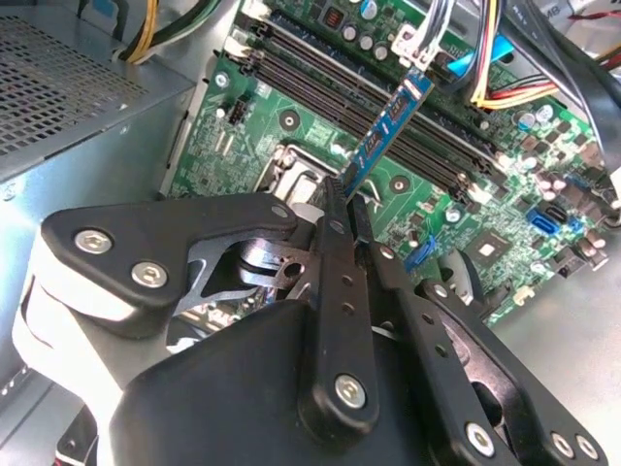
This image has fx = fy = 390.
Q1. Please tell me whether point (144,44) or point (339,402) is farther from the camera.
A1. point (144,44)

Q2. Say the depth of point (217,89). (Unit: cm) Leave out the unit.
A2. 21.8

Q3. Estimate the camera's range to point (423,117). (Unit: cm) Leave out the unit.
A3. 19.3

